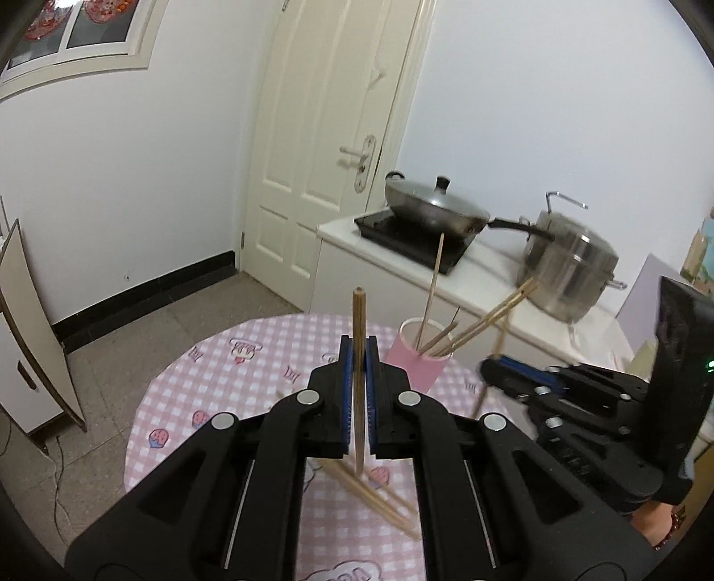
Measure how much further back the surface at (313, 358) is relative to the pink checked tablecloth near (250, 384). Roughly is fine.
=> 75 millimetres.
I want to know how far the pink checked tablecloth near (250, 384) is from the round light-wood chopstick near (358, 352). Roughly is fine.
=> 305 millimetres.
Estimate the true distance between the surface at (159, 320) and the pink paper cup near (419, 357). Roughly is fine.
=> 1475 millimetres.
